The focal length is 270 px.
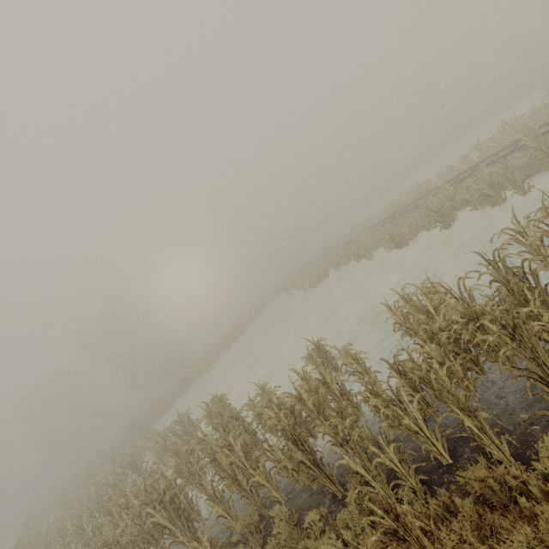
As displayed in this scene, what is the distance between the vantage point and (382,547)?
13.5 ft

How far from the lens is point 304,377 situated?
26.3 ft

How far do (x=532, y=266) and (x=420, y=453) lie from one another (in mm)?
5812

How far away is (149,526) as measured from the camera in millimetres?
8625

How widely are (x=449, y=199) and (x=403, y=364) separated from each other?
12641 millimetres

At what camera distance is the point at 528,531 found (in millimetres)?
2998

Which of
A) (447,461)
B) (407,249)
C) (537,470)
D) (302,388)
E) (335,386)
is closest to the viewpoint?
(537,470)

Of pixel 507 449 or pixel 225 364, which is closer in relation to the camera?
pixel 507 449

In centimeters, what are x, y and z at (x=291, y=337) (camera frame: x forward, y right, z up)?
(1967, 120, -452)

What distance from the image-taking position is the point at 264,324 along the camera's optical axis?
108ft

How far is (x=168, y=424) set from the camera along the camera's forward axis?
2508cm

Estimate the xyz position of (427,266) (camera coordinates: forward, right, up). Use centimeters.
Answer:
(1252, 698, 37)

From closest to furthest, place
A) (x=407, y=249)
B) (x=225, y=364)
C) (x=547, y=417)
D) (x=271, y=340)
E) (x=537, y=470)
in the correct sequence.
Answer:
(x=537, y=470)
(x=547, y=417)
(x=407, y=249)
(x=271, y=340)
(x=225, y=364)

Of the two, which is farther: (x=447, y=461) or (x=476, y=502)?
(x=447, y=461)

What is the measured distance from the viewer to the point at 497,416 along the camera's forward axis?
4633 mm

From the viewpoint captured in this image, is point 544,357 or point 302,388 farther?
point 302,388

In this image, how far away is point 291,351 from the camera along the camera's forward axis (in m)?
17.0

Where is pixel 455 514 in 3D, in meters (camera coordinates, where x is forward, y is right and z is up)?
(3.92, 2.58, -3.42)
